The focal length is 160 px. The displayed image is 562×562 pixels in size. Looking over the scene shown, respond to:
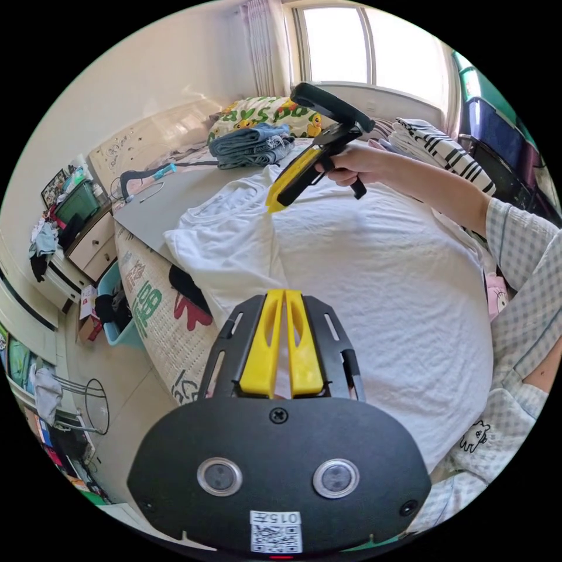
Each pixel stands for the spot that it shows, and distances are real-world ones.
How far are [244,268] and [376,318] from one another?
0.184 m

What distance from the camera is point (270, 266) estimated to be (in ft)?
0.741

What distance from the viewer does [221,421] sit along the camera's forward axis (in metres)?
0.042

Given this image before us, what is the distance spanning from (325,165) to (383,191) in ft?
0.881

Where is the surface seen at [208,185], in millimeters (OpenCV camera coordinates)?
(-244, -328, 446)

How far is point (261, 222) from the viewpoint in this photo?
28.6 cm

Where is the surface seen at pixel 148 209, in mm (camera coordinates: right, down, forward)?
(-508, -290, 451)

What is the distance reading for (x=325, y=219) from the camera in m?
0.274

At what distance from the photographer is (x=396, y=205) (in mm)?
294

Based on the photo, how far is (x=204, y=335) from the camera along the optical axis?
185 mm

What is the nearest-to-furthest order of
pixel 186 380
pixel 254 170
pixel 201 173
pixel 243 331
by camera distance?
1. pixel 243 331
2. pixel 186 380
3. pixel 254 170
4. pixel 201 173

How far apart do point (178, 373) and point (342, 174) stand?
0.358m

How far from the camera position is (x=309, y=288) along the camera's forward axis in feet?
0.658

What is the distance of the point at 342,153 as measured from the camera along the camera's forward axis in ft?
0.566

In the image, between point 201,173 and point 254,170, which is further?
point 201,173

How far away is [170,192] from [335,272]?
2.259 feet

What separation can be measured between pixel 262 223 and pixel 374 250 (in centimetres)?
19.6

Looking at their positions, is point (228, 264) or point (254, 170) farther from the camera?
point (254, 170)

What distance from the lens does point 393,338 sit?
0.495 feet

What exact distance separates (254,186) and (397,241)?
35.9cm

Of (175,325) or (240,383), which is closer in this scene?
(240,383)

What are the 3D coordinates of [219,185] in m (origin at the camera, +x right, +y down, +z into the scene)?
(-0.197, -0.310, 0.429)

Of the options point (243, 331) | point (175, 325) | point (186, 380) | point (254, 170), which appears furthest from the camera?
point (254, 170)
